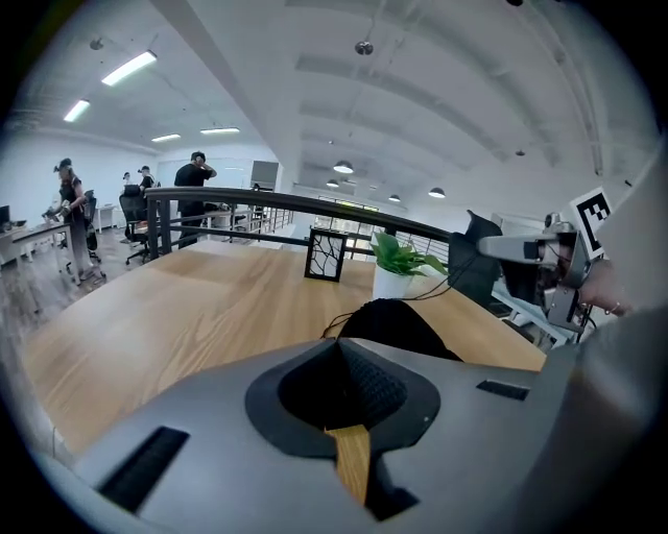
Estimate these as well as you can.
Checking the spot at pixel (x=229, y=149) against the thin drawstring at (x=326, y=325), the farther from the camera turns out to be the spot at pixel (x=229, y=149).
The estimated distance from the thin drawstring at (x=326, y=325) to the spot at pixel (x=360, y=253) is 2.2 ft.
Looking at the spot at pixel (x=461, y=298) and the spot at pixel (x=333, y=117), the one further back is the spot at pixel (x=333, y=117).
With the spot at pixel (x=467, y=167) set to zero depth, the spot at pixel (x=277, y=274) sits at -10.3 ft.
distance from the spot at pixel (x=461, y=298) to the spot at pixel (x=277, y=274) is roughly 2.3 ft
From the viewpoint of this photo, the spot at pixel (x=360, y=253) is 3.0 ft away.
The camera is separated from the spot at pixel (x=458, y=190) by 14.4 ft.
